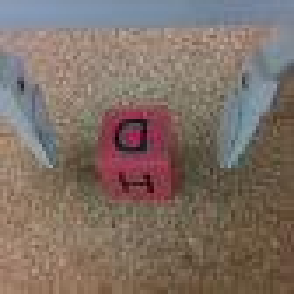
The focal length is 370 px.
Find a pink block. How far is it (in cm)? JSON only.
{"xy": [134, 155], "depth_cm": 16.7}
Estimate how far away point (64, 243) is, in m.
0.185
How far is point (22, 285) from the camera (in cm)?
17.5
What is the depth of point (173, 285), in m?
0.169
